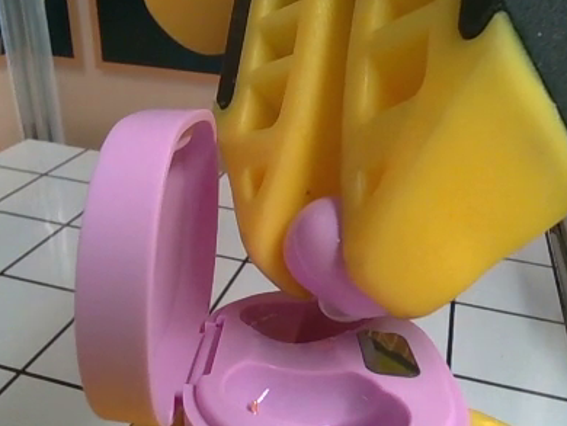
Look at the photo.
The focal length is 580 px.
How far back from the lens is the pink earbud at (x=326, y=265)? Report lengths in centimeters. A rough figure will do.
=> 8 centimeters.
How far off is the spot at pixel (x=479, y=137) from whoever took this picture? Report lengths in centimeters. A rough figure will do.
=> Roughly 7 centimeters from the viewpoint.
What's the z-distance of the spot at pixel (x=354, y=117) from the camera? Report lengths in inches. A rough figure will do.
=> It's about 3 inches away.
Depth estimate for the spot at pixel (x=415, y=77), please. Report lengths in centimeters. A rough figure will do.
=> Around 8 centimeters.
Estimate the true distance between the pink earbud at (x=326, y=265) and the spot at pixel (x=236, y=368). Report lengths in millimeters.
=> About 19 millimeters apart.
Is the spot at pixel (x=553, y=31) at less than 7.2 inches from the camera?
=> yep
